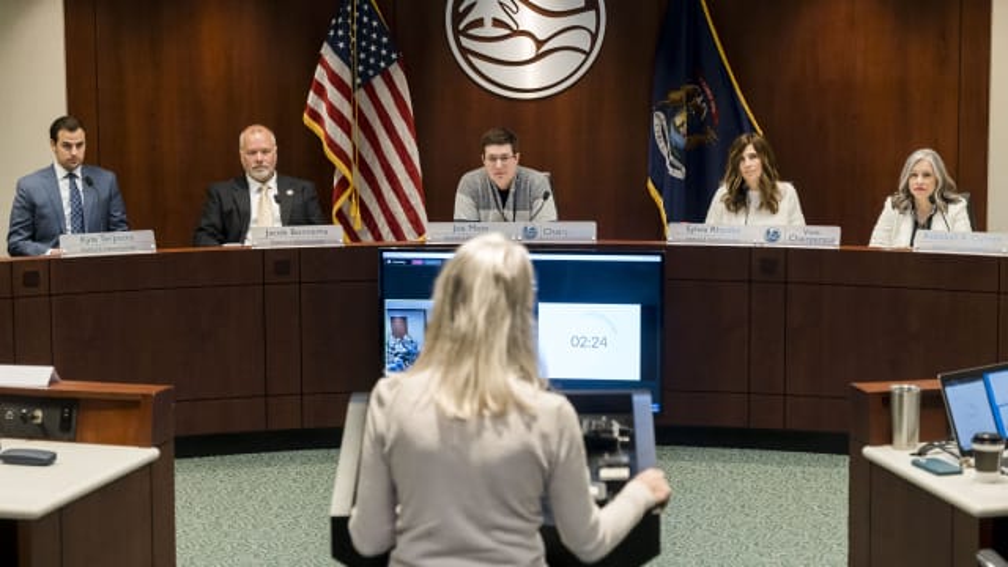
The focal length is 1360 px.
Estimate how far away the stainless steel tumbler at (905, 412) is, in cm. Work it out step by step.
Opposite edges: (905, 383), (905, 449)
Actual size ≈ 19.5 cm
Size in pixels = 449 - 383 = 66 px
Depth = focal length · actual size / size in pixels = 1360 · 19.5 / 66 = 401.8 cm
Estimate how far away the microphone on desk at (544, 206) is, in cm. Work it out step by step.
Opposite edges: (547, 191), (547, 221)
Actual size ≈ 15.4 cm
Size in pixels = 221 - 191 = 30 px
Depth = focal length · actual size / size in pixels = 1360 · 15.4 / 30 = 698.1 cm
